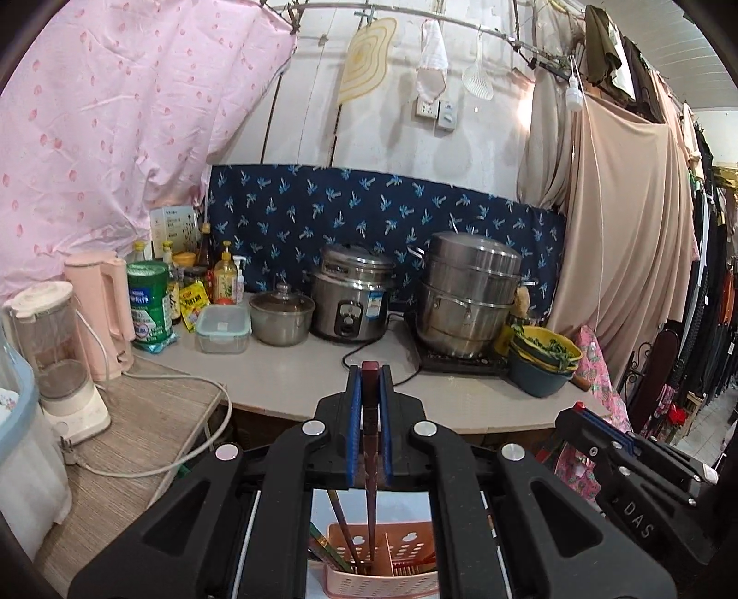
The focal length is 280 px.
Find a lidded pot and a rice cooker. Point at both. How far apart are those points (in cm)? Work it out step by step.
Lidded pot: pixel (282, 315), depth ≈ 71.5 cm
Rice cooker: pixel (353, 295), depth ≈ 76.8 cm
Offset in the image plane ≈ 19.2 cm
Depth offset = 76.8 - 71.5 = 5.3 cm
Straight-line distance = √(offset in the image plane² + depth offset²) = √(19.2² + 5.3²) = 19.9 cm
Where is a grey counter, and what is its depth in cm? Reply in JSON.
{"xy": [295, 373], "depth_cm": 64.1}
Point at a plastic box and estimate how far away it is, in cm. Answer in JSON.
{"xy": [223, 327], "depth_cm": 63.8}
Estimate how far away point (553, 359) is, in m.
0.612
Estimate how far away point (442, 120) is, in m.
0.951
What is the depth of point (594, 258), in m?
0.877
